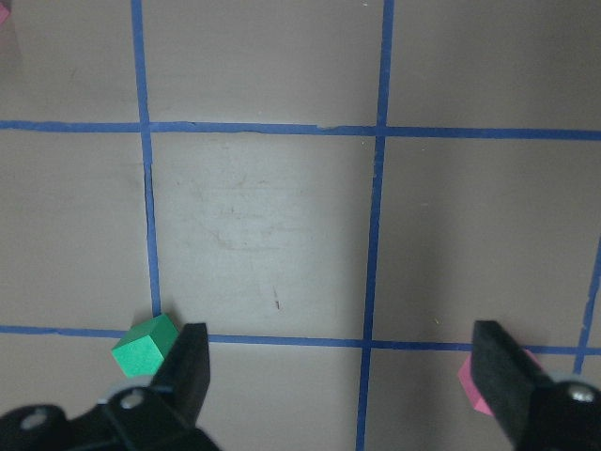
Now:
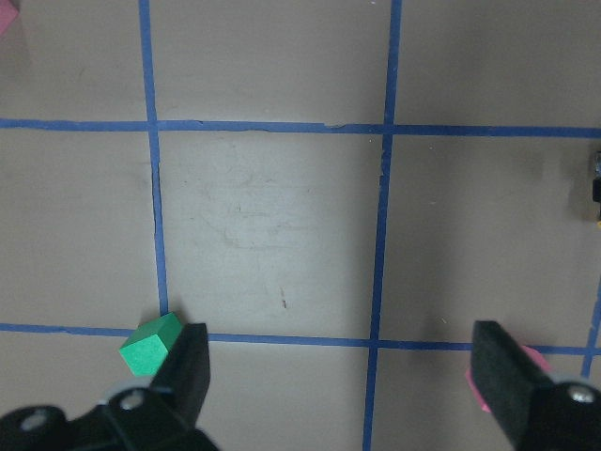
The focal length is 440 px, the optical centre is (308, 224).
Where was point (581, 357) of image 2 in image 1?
[573, 357]
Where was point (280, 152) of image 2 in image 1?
[273, 154]
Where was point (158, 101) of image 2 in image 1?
[150, 102]
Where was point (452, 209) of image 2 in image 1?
[444, 210]
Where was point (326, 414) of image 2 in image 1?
[319, 415]
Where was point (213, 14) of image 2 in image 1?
[205, 15]
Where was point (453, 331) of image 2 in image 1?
[445, 331]
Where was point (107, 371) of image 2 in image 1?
[100, 372]
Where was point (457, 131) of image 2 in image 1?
[450, 132]
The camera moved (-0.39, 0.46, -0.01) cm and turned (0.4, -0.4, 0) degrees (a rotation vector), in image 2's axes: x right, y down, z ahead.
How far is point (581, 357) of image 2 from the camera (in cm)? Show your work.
Same point in image 1: (573, 357)
Lens distortion: small
Without the rotation = (573, 357) rotated by (-0.4, 0.4, 0) degrees = (578, 361)
Parallax in y = 361 - 357 = 4 px, too small to triangulate
Depth ≈ 49.0 cm
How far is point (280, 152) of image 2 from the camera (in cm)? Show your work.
Same point in image 1: (273, 154)
Lens distortion: small
Without the rotation = (273, 154) rotated by (-0.4, 0.4, 0) degrees = (276, 157)
Parallax in y = 157 - 152 = 5 px, too small to triangulate
Depth ≈ 45.0 cm
